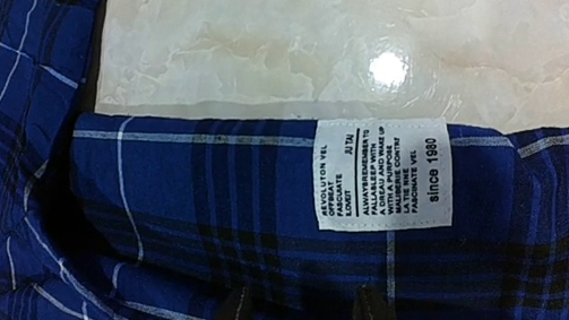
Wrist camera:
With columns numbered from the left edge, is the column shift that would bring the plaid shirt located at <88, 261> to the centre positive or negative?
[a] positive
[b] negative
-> [a] positive
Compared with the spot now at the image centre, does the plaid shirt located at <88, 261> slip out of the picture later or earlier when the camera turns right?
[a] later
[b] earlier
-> [b] earlier
